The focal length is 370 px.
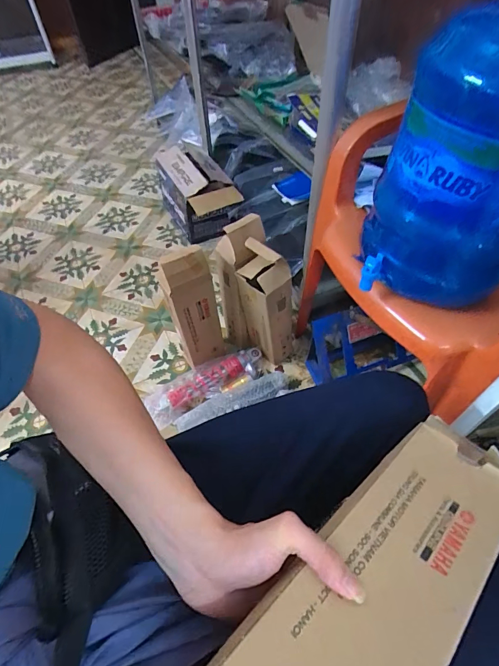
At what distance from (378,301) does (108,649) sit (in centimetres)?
58.7

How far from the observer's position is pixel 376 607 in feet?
0.872

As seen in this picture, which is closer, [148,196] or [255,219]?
[255,219]

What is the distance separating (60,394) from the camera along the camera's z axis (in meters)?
0.307

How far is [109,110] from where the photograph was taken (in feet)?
5.246

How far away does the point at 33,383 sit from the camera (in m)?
0.308

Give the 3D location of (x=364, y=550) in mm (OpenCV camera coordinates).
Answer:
(92, 174, 295)

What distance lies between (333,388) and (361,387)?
1.36 inches

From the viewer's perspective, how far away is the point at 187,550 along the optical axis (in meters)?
0.287

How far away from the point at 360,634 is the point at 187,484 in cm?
16.2

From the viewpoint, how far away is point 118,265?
128.4cm

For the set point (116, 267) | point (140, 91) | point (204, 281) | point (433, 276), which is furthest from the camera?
point (140, 91)

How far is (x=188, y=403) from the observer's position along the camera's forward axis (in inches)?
37.29

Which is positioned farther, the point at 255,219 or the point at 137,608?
the point at 255,219

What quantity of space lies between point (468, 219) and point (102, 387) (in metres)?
0.496

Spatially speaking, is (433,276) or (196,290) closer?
(433,276)

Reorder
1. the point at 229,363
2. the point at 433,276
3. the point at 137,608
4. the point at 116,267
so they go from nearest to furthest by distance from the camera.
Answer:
the point at 137,608 → the point at 433,276 → the point at 229,363 → the point at 116,267

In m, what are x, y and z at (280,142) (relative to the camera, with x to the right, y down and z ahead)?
(0.083, -0.512, 0.992)

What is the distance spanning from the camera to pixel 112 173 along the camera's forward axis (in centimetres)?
145.5

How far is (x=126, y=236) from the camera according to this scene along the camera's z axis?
4.364 feet

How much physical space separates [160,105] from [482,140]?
1342 mm

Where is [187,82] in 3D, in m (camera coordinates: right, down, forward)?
(-0.215, -0.876, 1.291)

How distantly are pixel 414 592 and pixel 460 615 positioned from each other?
3.0 centimetres
